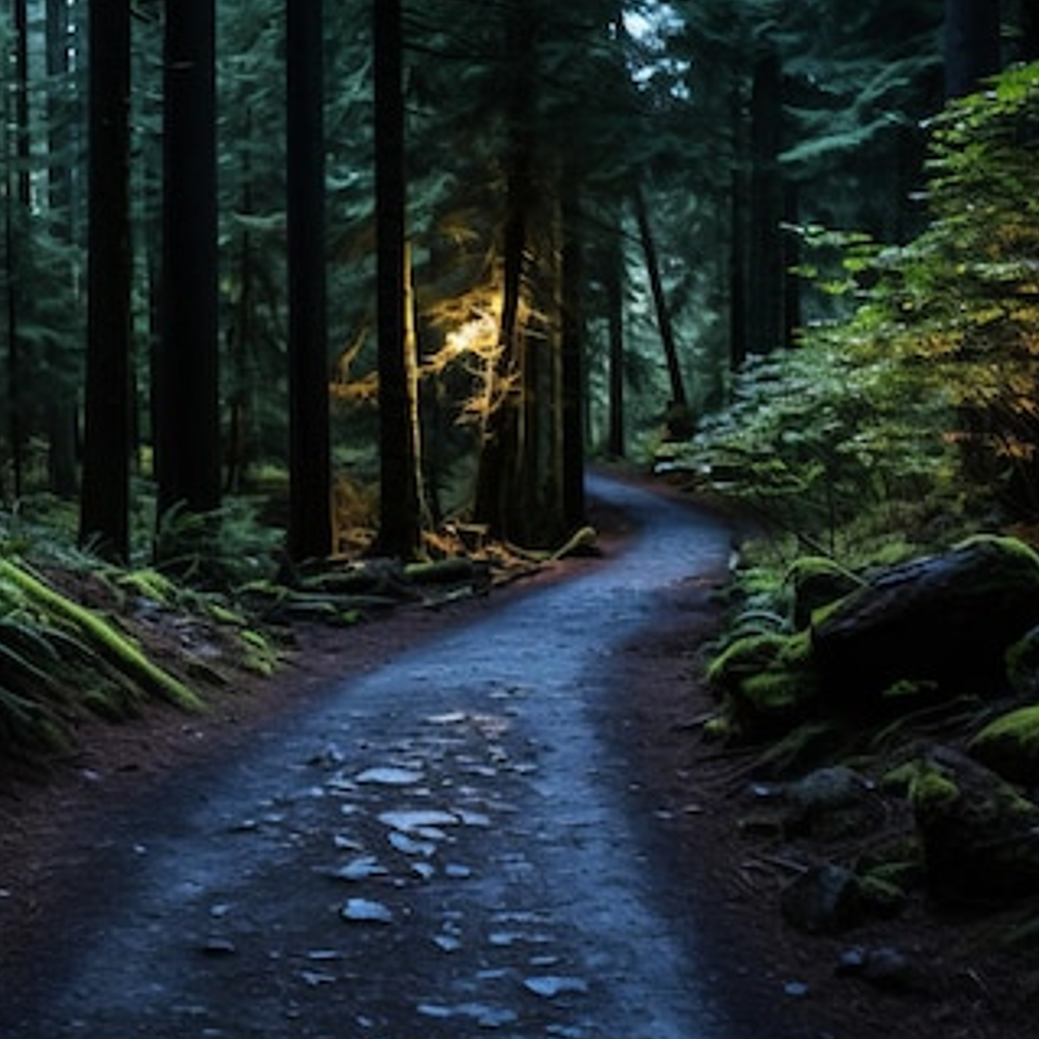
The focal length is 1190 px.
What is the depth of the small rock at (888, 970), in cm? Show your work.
Opposite edges: (836, 961), (928, 977)
Physical size ≈ 32.8 cm
Size in pixels = sqrt((928 - 836)^2 + (977 - 961)^2) = 93 px
Distance from the camera = focal length * physical size / size in pixels = 1190 * 32.8 / 93 = 419.7 cm
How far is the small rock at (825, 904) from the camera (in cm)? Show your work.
Opposite edges: (781, 899), (860, 899)
Physical size ≈ 31.4 cm
Size in pixels = 860 - 781 = 79 px
Distance from the camera = focal length * physical size / size in pixels = 1190 * 31.4 / 79 = 473.0 cm
